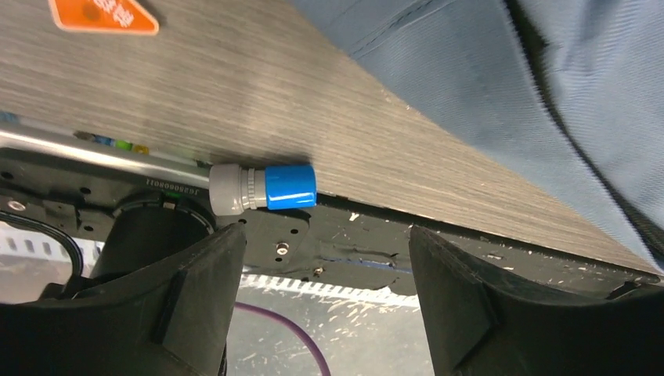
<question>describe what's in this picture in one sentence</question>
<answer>Two dark gripper fingers hang over the edge of a wood-grain surface with a blue-grey cloth, an orange item and a silvery tube-like object with a blue end.</answer>
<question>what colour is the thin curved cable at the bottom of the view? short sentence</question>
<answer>The cable is purple.</answer>
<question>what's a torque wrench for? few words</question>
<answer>tightening bolts to a set torque</answer>
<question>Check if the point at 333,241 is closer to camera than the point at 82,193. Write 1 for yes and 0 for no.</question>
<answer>0</answer>
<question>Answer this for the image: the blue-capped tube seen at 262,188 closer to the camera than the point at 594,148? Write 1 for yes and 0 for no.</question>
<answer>0</answer>
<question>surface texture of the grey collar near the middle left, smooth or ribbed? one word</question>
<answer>ribbed</answer>
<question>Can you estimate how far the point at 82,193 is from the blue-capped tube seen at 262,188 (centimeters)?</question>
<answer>Approximately 12.0 cm.</answer>
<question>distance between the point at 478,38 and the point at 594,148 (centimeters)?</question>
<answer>Approximately 5.9 cm.</answer>
